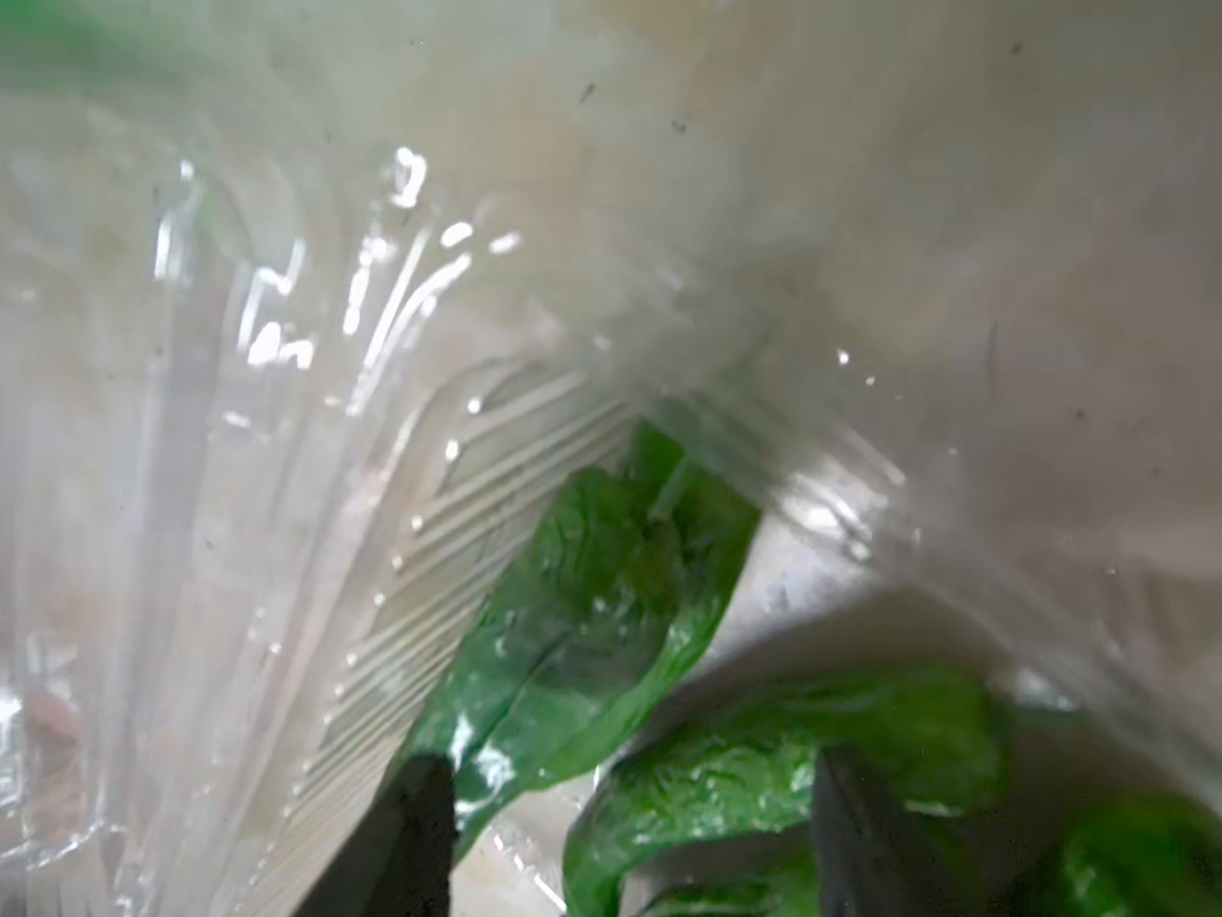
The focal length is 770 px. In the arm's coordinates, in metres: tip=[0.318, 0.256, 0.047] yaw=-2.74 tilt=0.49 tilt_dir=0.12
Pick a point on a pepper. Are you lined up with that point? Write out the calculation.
Pepper: pixel (719, 779)
Going straight down, the gripper lands at: (732, 633)
Error right in the image ≈ 0.004 m
Error up in the image ≈ -0.013 m
Image right, in the arm's axes = (cos(yaw), sin(yaw)) = (cos(-2.74), sin(-2.74)) = (-0.920, -0.391)
Image up, in the arm's axes = (-sin(yaw), cos(yaw)) = (0.391, -0.920)
Move = error right × image right + error up × image up = 0.004 × (-0.920, -0.391) + (-0.013) × (0.391, -0.920) = (-0.009, 0.010) m
Goal = tip + move = (0.318, 0.256) + (-0.009, 0.010) = (0.309, 0.266) m
Length of the move = √((-0.009)² + 0.010²) = 0.013 m
Lined up (within 0.02 m)? 0.013 < 0.02, so yes
